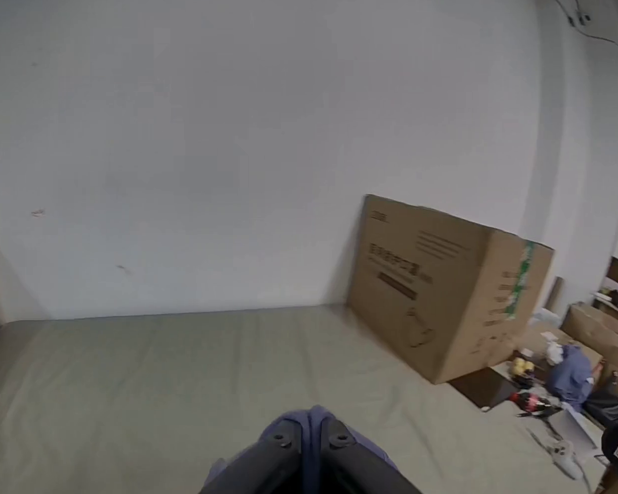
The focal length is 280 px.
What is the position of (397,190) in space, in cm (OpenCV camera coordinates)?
(39.2, -26.6, 122.8)

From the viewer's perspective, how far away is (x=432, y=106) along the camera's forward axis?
1.172m

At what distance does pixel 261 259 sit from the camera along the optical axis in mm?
1069

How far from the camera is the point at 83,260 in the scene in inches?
31.16

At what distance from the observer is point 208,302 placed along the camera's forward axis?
1.023 m

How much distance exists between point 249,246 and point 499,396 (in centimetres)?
102.8

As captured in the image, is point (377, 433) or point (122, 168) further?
point (122, 168)

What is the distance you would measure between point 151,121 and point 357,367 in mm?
1029

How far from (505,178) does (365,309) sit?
1.315m

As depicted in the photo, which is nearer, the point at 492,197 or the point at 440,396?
the point at 440,396

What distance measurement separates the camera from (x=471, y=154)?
134.3 cm

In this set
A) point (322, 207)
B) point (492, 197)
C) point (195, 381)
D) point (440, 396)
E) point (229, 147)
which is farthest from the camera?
point (492, 197)

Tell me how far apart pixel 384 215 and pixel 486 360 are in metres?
0.667

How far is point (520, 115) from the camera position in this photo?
1.433 meters

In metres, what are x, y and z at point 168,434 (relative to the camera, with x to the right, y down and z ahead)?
(-0.299, 0.373, 0.443)

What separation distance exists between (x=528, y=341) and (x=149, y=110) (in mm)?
1752

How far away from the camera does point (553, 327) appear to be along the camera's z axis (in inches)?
45.70

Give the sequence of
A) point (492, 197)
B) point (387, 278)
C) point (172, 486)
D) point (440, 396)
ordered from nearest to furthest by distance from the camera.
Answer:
point (172, 486)
point (440, 396)
point (387, 278)
point (492, 197)

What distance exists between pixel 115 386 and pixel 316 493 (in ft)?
2.368

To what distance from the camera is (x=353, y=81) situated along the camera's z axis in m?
1.011

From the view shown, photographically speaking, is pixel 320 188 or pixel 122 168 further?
pixel 320 188

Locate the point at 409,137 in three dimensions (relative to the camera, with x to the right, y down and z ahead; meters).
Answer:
(0.444, -0.508, 1.175)

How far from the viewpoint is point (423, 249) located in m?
0.859
